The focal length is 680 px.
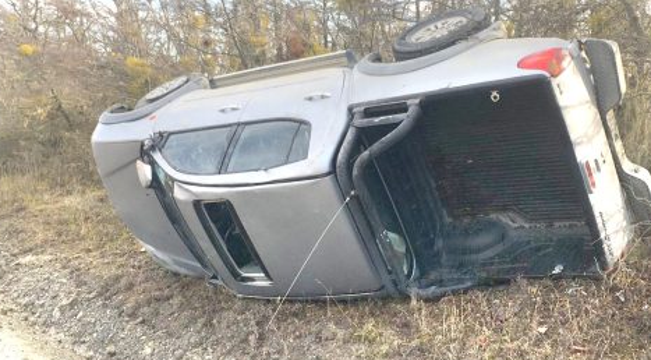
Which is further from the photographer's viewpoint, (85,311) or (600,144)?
(85,311)

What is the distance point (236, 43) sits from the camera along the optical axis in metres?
11.7

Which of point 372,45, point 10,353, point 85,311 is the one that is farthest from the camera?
point 372,45

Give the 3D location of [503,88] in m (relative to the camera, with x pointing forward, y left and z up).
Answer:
(4.15, -1.12, 0.57)

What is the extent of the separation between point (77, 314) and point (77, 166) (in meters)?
7.52

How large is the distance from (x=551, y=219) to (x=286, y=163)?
81.0 inches

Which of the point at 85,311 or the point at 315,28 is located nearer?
the point at 85,311

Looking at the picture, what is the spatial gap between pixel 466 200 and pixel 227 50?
7.76 metres

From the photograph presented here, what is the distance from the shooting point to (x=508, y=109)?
15.2 feet

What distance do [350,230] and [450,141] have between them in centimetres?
110

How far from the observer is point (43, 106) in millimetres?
15171

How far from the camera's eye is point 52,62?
14982mm

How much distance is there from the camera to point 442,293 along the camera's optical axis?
190 inches

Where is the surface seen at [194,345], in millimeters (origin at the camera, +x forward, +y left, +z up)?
(5613, 1059, -1341)

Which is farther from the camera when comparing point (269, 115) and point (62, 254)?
point (62, 254)

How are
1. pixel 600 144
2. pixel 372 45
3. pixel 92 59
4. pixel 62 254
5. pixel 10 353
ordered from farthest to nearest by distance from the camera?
pixel 92 59, pixel 372 45, pixel 62 254, pixel 10 353, pixel 600 144

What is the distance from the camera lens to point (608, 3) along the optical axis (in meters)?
6.64

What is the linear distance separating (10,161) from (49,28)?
333cm

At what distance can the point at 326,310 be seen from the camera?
5.26 metres

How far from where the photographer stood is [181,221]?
563 centimetres

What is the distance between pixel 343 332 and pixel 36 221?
23.7 ft

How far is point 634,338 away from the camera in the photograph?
390cm

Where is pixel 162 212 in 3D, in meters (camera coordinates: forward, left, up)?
(5.99, 1.41, -0.28)
